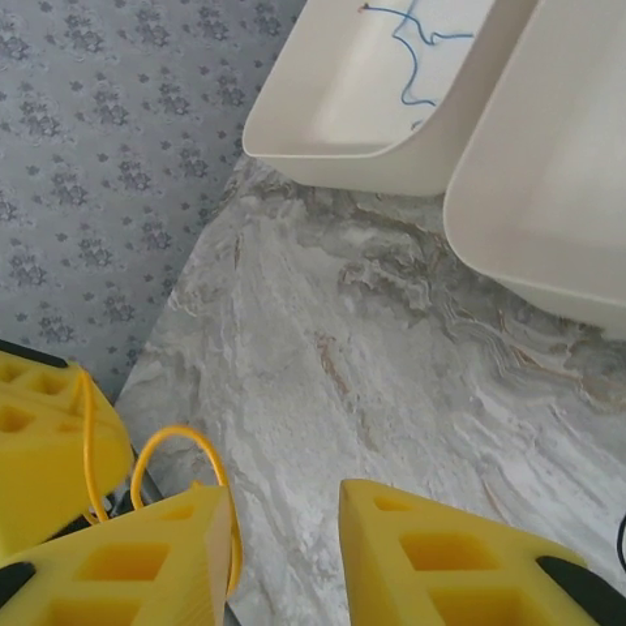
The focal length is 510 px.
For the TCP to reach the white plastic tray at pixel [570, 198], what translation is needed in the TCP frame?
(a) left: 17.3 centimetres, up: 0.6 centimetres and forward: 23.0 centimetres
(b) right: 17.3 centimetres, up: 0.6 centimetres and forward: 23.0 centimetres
b
